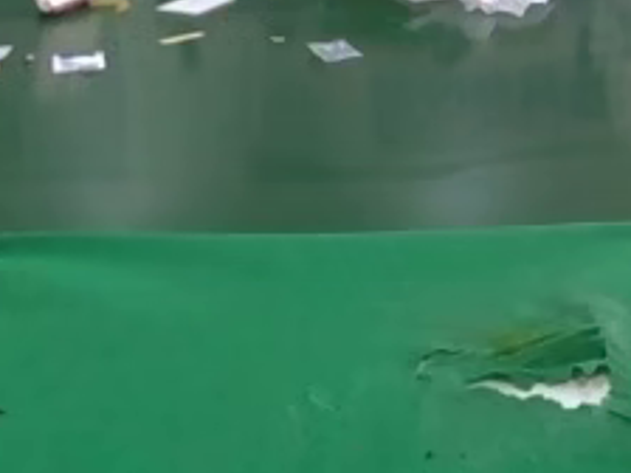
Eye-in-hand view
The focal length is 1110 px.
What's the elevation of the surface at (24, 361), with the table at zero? 0.0cm.
